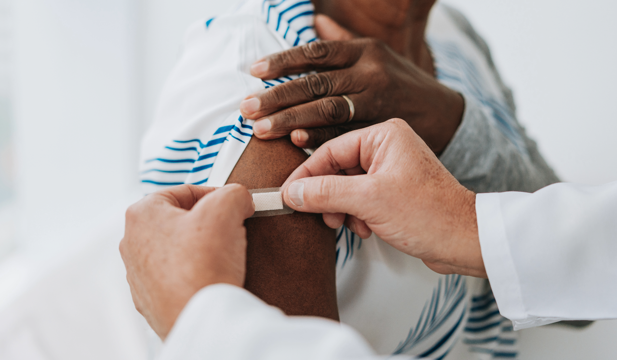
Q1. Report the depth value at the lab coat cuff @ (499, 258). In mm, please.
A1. 411 millimetres

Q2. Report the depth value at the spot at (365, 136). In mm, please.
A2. 437 millimetres

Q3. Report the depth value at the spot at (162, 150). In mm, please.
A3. 480 millimetres

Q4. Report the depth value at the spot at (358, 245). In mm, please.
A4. 487 millimetres

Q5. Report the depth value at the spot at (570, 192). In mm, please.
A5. 428 millimetres

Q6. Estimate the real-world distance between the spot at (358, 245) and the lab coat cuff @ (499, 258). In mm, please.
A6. 145 millimetres

